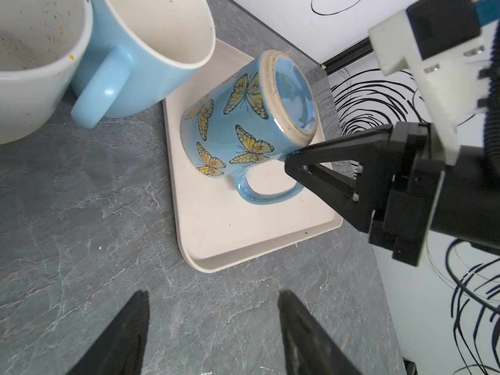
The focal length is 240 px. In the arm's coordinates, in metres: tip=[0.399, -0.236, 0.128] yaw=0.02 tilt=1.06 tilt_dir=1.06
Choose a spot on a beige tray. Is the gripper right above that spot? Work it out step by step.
Beige tray: pixel (228, 230)
Going straight down, the gripper lands at: (102, 288)
Gap right in the picture: about 0.128 m
Gap up in the picture: about 0.049 m
Picture right, in the arm's axes = (cos(yaw), sin(yaw)) = (cos(0.02), sin(0.02)) = (1.000, 0.020)
Picture up, in the arm's axes = (-sin(yaw), cos(yaw)) = (-0.020, 1.000)
Move = gap right * picture right + gap up * picture up = 0.128 * (1.000, 0.020) + 0.049 * (-0.020, 1.000) = (0.127, 0.052) m
New position = tip + move = (0.399, -0.236) + (0.127, 0.052) = (0.526, -0.184) m
Length of the move = sqrt(0.127^2 + 0.052^2) = 0.137 m
Lined up (within 0.02 m)? 0.137 >= 0.02, so no
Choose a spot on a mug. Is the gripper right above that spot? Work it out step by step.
Mug: pixel (254, 121)
Going straight down, the gripper lands at: (102, 288)
Gap right in the picture: about 0.068 m
Gap up in the picture: about 0.116 m
Picture right, in the arm's axes = (cos(yaw), sin(yaw)) = (cos(0.02), sin(0.02)) = (1.000, 0.020)
Picture up, in the arm's axes = (-sin(yaw), cos(yaw)) = (-0.020, 1.000)
Move = gap right * picture right + gap up * picture up = 0.068 * (1.000, 0.020) + 0.116 * (-0.020, 1.000) = (0.066, 0.117) m
New position = tip + move = (0.399, -0.236) + (0.066, 0.117) = (0.465, -0.119) m
Length of the move = sqrt(0.066^2 + 0.117^2) = 0.134 m
Lined up (within 0.02 m)? 0.134 >= 0.02, so no
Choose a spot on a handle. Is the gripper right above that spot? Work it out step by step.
Handle: pixel (101, 91)
Going straight down, the gripper lands at: (102, 288)
Gap right in the picture: about -0.046 m
Gap up in the picture: about 0.087 m
Picture right, in the arm's axes = (cos(yaw), sin(yaw)) = (cos(0.02), sin(0.02)) = (1.000, 0.020)
Picture up, in the arm's axes = (-sin(yaw), cos(yaw)) = (-0.020, 1.000)
Move = gap right * picture right + gap up * picture up = -0.046 * (1.000, 0.020) + 0.087 * (-0.020, 1.000) = (-0.048, 0.086) m
New position = tip + move = (0.399, -0.236) + (-0.048, 0.086) = (0.351, -0.150) m
Length of the move = sqrt((-0.048)^2 + 0.086^2) = 0.098 m
Lined up (within 0.02 m)? 0.098 >= 0.02, so no
